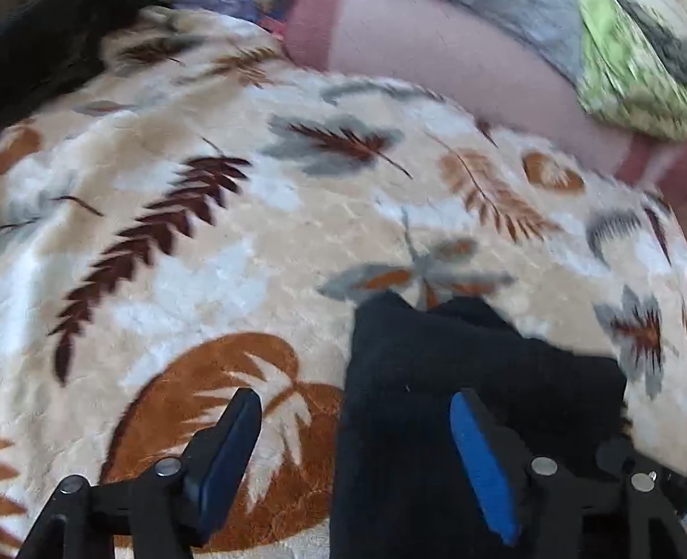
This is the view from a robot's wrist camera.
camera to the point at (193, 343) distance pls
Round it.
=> ~19 cm
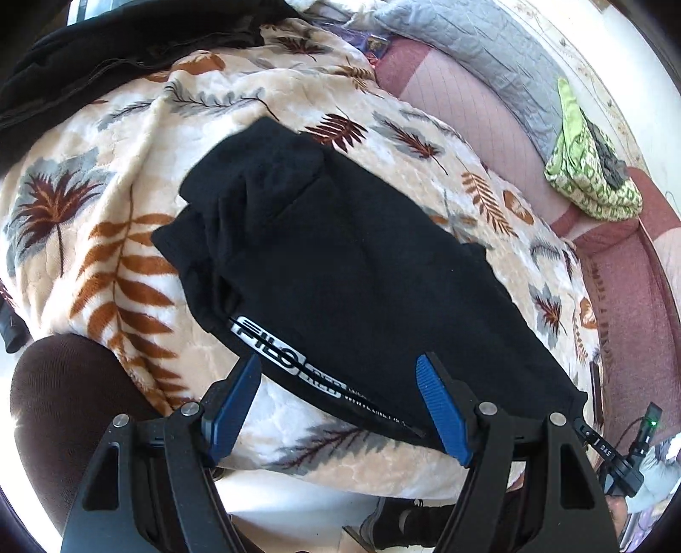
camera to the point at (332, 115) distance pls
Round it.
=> ~30 cm
